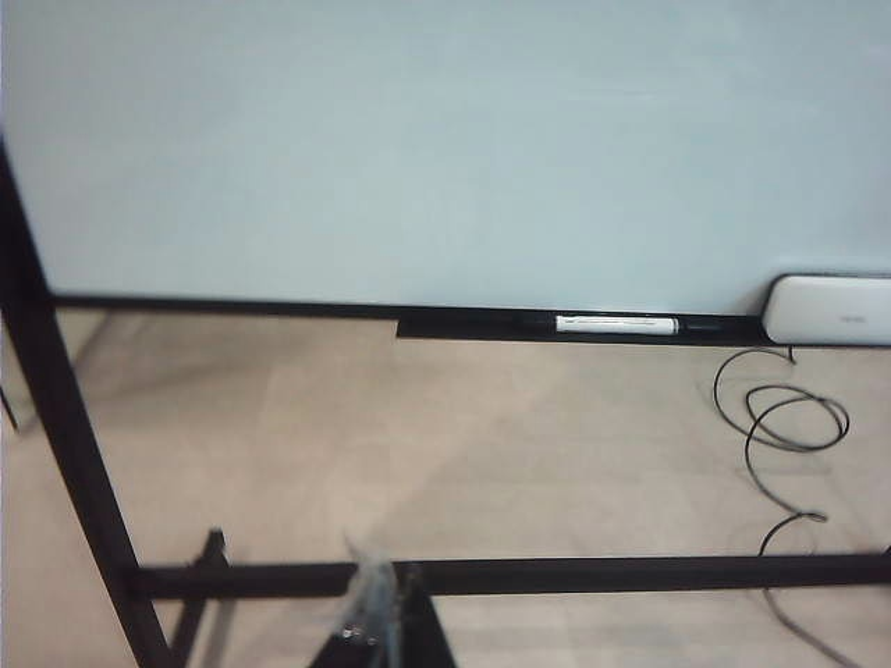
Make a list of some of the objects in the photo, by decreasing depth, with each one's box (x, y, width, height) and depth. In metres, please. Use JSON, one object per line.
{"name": "white electronic device", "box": [763, 276, 128, 69], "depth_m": 0.544}
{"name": "whiteboard", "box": [3, 0, 888, 315], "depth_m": 0.496}

